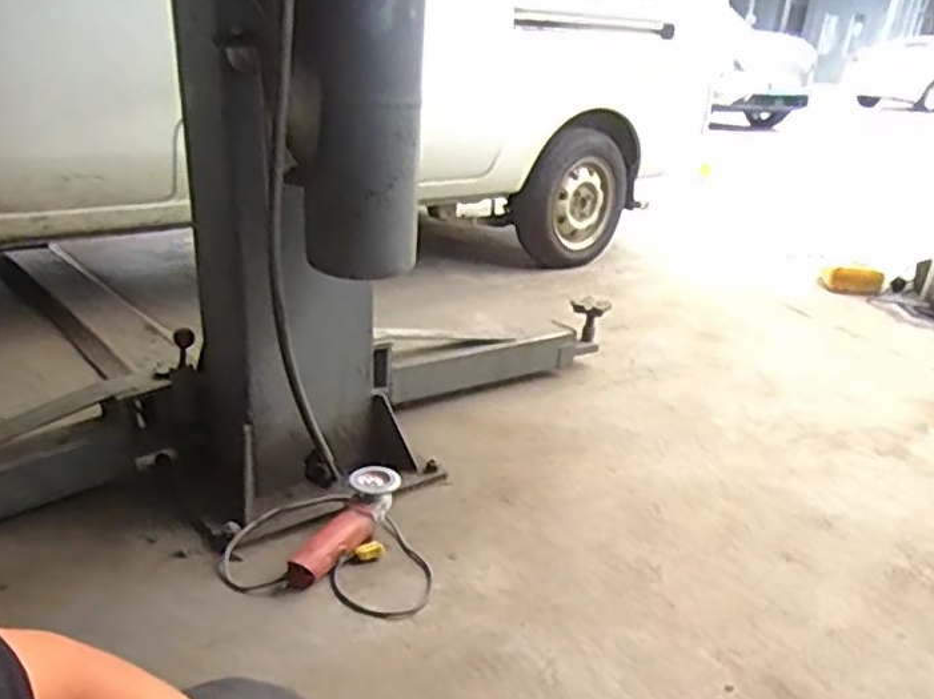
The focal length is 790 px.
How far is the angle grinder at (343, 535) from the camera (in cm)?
134.1
